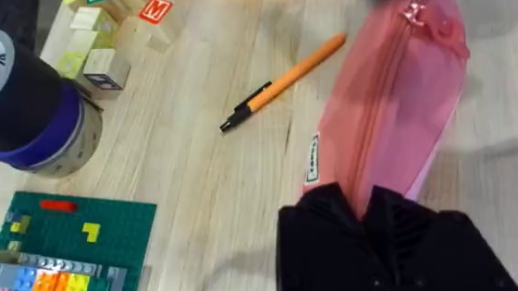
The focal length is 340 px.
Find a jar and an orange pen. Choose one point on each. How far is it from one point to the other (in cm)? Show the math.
Jar: pixel (22, 112), depth ≈ 27.3 cm
Orange pen: pixel (286, 78), depth ≈ 30.6 cm
Offset across the image ≈ 21.9 cm
Depth offset = 30.6 − 27.3 = 3.3 cm
Total distance = √(offset across the image² + depth offset²) = √(21.9² + 3.3²) = 22.1 cm
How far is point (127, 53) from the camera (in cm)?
37.2
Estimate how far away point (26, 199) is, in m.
0.331
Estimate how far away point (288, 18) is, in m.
0.339
